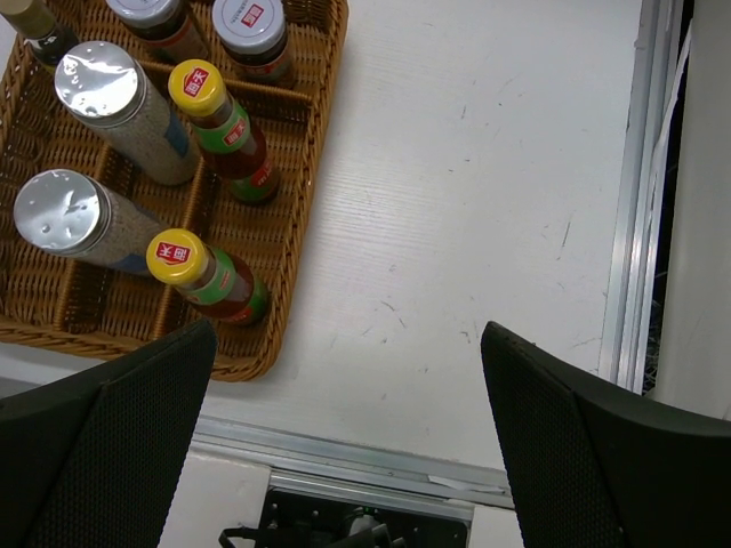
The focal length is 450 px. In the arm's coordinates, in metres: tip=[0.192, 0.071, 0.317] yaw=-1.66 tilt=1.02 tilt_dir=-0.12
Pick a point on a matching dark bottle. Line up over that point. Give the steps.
Matching dark bottle: at (33, 29)
Where the gripper would land: (344, 338)
Gap right in the picture: about -0.234 m
Gap up in the picture: about 0.223 m
Picture right, in the arm's axes = (cos(yaw), sin(yaw)) = (cos(-1.66), sin(-1.66)) = (-0.089, -0.996)
Picture up, in the arm's axes = (-sin(yaw), cos(yaw)) = (0.996, -0.089)
Move = gap right * picture right + gap up * picture up = -0.234 * (-0.089, -0.996) + 0.223 * (0.996, -0.089) = (0.243, 0.213) m
Target = tip + move = (0.192, 0.071) + (0.243, 0.213) = (0.435, 0.284) m
Length of the move = sqrt(0.243^2 + 0.213^2) = 0.323 m
Lined up before moving (within 0.02 m)? 0.323 >= 0.02, so no
